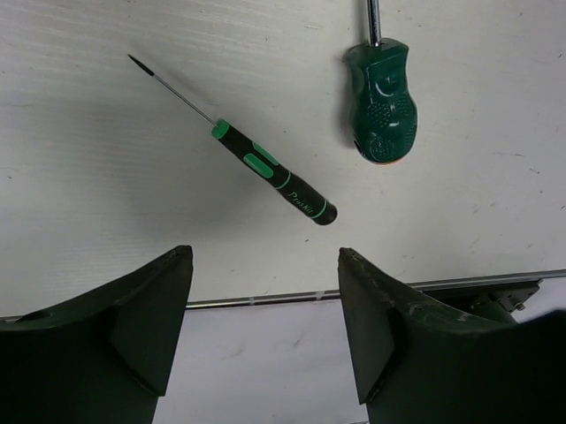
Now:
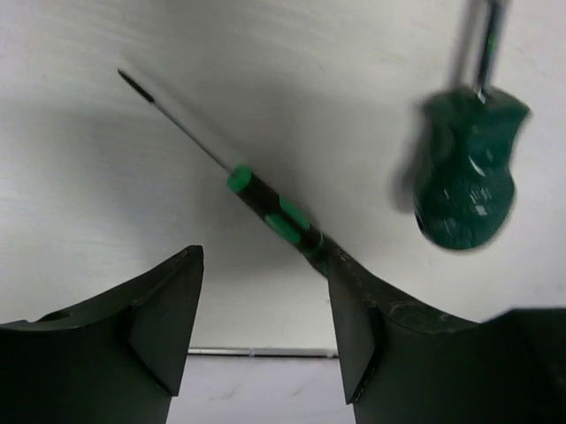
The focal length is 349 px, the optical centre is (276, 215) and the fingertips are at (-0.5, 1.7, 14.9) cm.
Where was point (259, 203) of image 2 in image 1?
[237, 147]
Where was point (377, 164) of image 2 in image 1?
[319, 109]
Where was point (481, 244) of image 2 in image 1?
[404, 154]
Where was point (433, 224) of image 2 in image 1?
[366, 145]
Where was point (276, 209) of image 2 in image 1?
[251, 151]
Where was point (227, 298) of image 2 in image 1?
[223, 245]
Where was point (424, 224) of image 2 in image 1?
[362, 148]
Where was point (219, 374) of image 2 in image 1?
[227, 328]
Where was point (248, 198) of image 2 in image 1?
[228, 143]
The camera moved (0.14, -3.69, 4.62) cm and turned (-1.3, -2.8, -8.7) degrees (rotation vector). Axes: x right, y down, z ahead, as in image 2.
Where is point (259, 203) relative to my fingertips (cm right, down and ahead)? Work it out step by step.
In image 1: (237, 147)
Lens distortion: small
Corrected for the turn = (237, 147) rotated by (1.3, 2.8, 8.7) degrees = (265, 135)
Parallax in y = 135 - 203 = -68 px
Pixels from centre = 135 - 215 = -80 px
Depth = (focal length × move down - pixels from centre × move ahead) / parallax = (349 × (-3.69) - (-80) × 4.62) / (-68) = (-1287.81 - (-369.6)) / (-68) = -918.21 / (-68) = 13.5 cm
Right of the camera = (x - centre x) × depth / focal length = (259 - 276) × 13.5 / 349 = -0.7 cm
Down from the camera = (y - centre y) × depth / focal length = (203 - 215) × 13.5 / 349 = -0.5 cm
Offset = (right, down, depth) - fingertips = (-0.7, -0.5, 13.5) - (-0.5, 1.7, 14.9) = (-0.2, -2.2, -1.4) cm
Between the fingers? no
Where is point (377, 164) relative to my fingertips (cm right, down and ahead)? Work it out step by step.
In image 1: (319, 109)
Lens distortion: small
Corrected for the turn = (319, 109) rotated by (1.3, 2.8, 8.7) degrees = (353, 109)
Parallax in y = 109 - 164 = -55 px
Pixels from centre = 109 - 215 = -106 px
Depth = (focal length × move down - pixels from centre × move ahead) / parallax = (349 × (-3.69) - (-106) × 4.62) / (-55) = (-1287.81 - (-489.72)) / (-55) = -798.09 / (-55) = 14.5 cm
Right of the camera = (x - centre x) × depth / focal length = (377 - 276) × 14.5 / 349 = 4.2 cm
Down from the camera = (y - centre y) × depth / focal length = (164 - 215) × 14.5 / 349 = -2.1 cm
Offset = (right, down, depth) - fingertips = (4.2, -2.1, 14.5) - (-0.5, 1.7, 14.9) = (4.7, -3.8, -0.4) cm
Between the fingers? no
